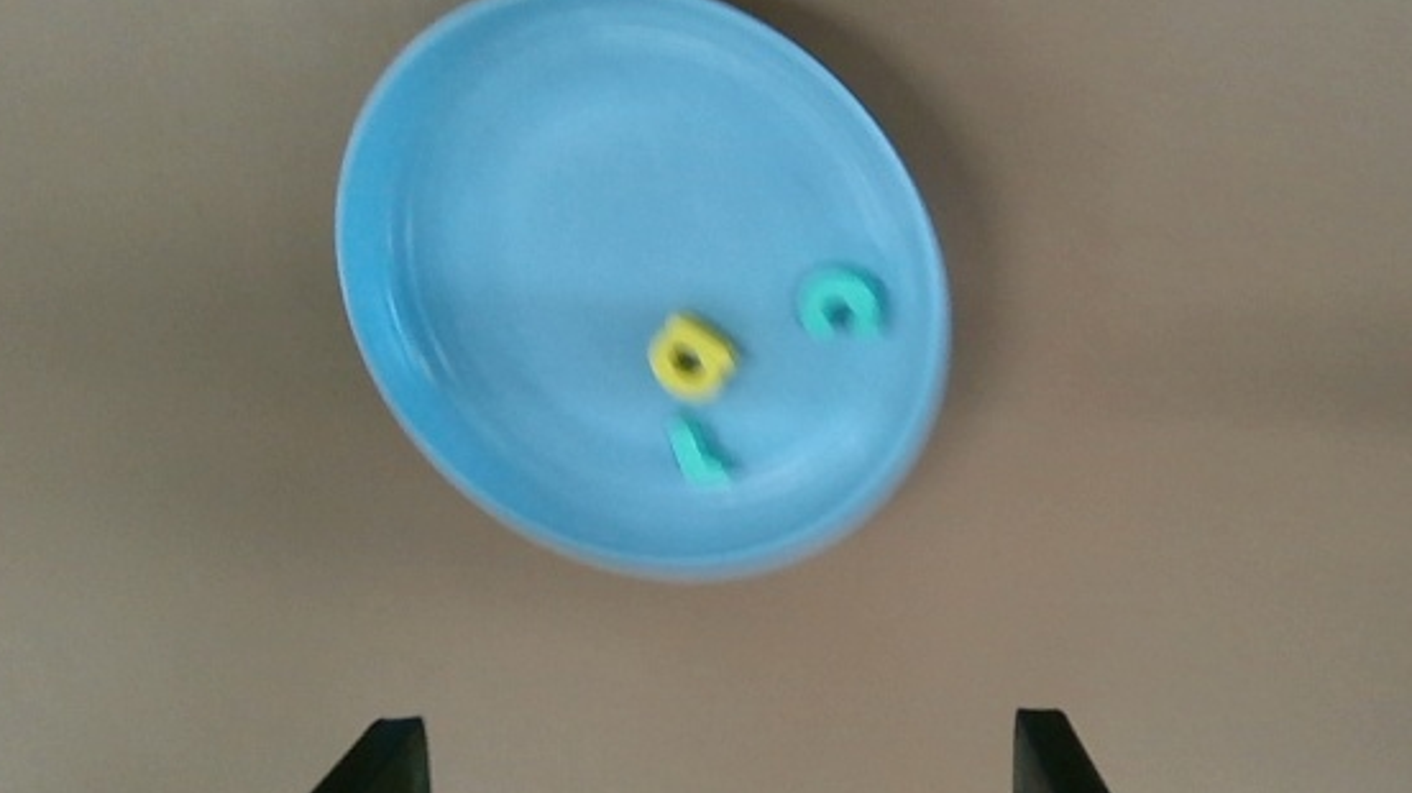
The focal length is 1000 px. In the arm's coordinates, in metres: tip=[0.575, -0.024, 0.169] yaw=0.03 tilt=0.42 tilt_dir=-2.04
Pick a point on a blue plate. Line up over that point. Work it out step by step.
Blue plate: at (553, 147)
Going straight down, the gripper lands at: (866, 330)
Offset right in the picture ≈ -0.099 m
Offset up in the picture ≈ 0.054 m
Picture right, in the arm's axes = (cos(yaw), sin(yaw)) = (cos(0.03), sin(0.03)) = (1.000, 0.030)
Picture up, in the arm's axes = (-sin(yaw), cos(yaw)) = (-0.030, 1.000)
Move = offset right × picture right + offset up × picture up = -0.099 × (1.000, 0.030) + 0.054 × (-0.030, 1.000) = (-0.101, 0.051) m
New position = tip + move = (0.575, -0.024) + (-0.101, 0.051) = (0.474, 0.027) m
Distance to move = √((-0.101)² + 0.051²) = 0.113 m
Already lined up (within 0.02 m)? 0.113 ≥ 0.02, so no
